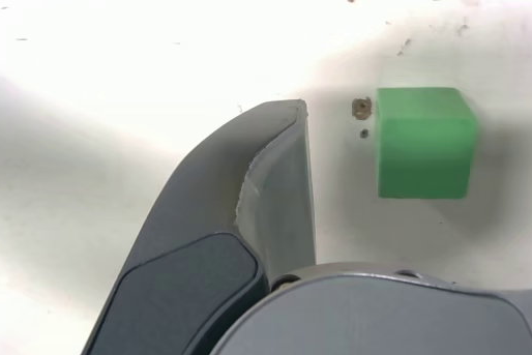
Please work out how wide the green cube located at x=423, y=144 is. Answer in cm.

4.0 cm.

